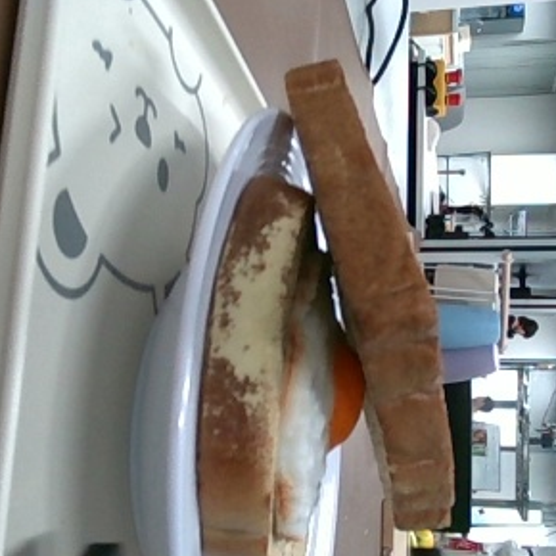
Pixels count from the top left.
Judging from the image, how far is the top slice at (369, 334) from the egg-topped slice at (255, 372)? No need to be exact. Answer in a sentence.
From the top slice at (369, 334) to the egg-topped slice at (255, 372) it is 3 centimetres.

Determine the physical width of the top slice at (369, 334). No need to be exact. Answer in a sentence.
Width-wise, the top slice at (369, 334) comes in at 2 centimetres.

